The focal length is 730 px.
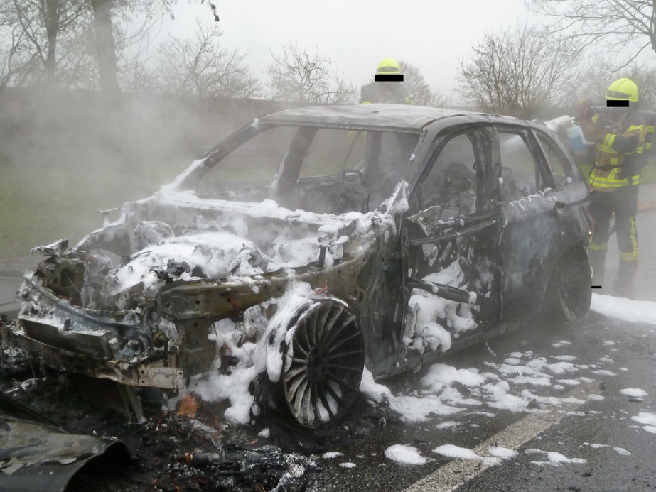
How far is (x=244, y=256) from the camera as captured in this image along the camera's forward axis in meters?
3.63

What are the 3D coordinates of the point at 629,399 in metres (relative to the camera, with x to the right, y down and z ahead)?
(1.77, 0.90, 4.26)

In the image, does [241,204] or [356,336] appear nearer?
[356,336]

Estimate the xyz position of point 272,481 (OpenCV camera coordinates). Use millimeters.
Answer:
(-230, 980, 3019)

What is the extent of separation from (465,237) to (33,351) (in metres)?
2.46

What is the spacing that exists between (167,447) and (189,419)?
17 centimetres

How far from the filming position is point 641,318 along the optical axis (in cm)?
608

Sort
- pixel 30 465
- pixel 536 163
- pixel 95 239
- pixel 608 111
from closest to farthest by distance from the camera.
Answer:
pixel 30 465, pixel 95 239, pixel 536 163, pixel 608 111

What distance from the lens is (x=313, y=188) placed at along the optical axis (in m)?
5.33

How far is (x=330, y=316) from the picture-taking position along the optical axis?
140 inches

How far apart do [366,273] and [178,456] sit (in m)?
1.32

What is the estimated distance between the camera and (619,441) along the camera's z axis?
3.66 meters

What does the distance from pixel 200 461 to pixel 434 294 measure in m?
1.74

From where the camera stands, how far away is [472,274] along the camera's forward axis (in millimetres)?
4449

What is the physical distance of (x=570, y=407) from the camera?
4.10 m

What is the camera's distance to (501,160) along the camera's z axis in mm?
4939

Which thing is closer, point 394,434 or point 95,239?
point 394,434

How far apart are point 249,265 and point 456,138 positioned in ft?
5.77

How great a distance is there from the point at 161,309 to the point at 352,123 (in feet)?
6.71

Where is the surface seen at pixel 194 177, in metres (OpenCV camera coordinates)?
(-0.92, -0.47, 5.05)

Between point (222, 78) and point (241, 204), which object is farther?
point (222, 78)

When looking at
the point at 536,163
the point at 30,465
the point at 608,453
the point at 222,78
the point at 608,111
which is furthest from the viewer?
the point at 222,78

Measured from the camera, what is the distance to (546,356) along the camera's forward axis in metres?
5.03
